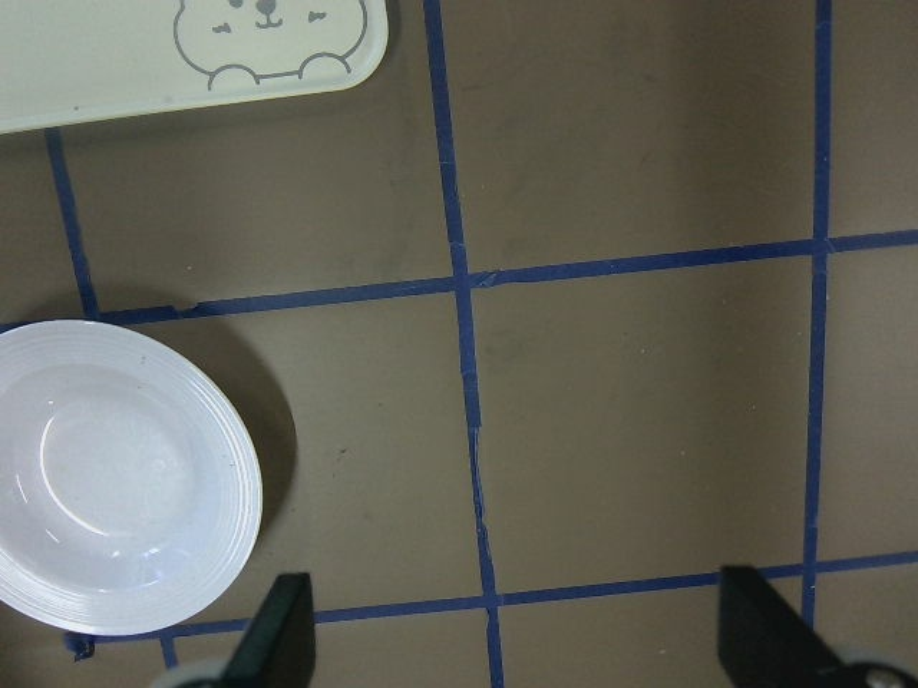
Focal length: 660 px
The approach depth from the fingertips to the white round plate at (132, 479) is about 0.30 meters.
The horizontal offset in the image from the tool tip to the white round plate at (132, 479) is 0.24 meters to the left.
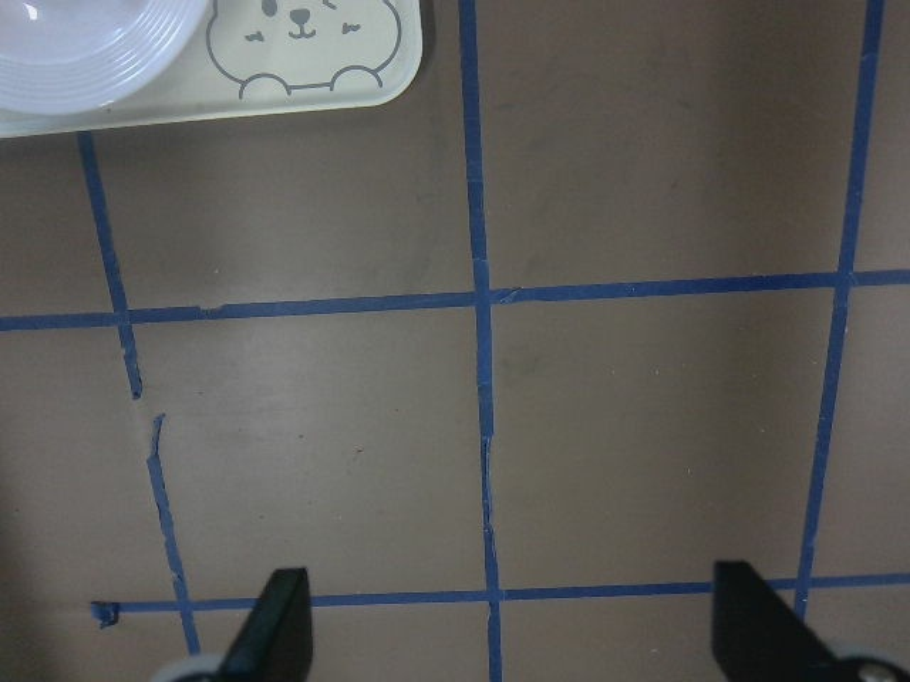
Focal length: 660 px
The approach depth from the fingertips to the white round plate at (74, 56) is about 0.26 meters.
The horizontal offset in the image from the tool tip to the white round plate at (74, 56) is 0.25 meters to the left.
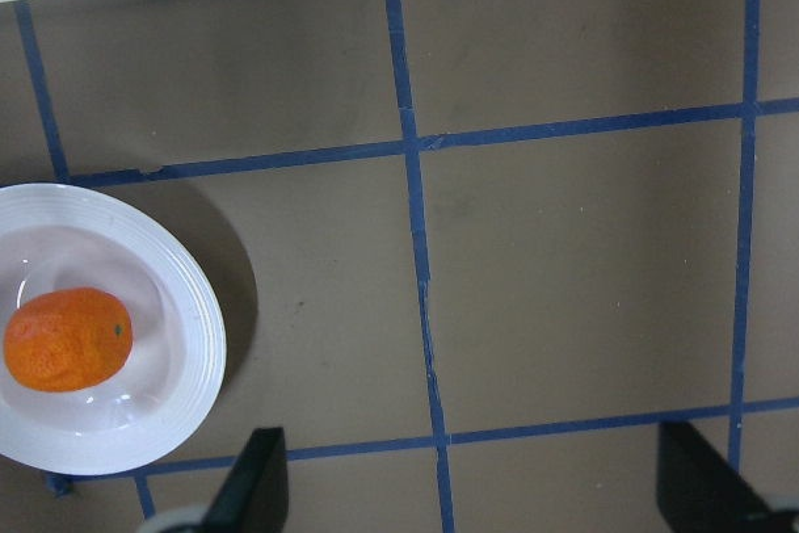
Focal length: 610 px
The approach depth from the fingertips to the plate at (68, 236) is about 0.27 meters.
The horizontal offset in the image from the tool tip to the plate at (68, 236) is 0.26 meters to the left.
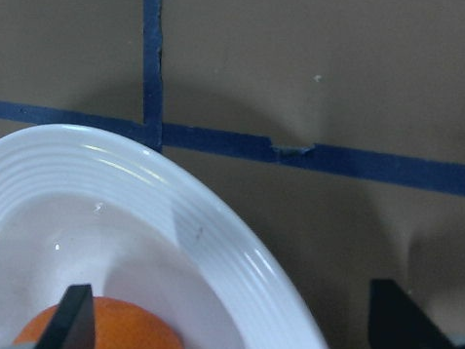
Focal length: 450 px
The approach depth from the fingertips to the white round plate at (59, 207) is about 0.04 meters.
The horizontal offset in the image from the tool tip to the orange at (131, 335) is 0.04 meters to the left.
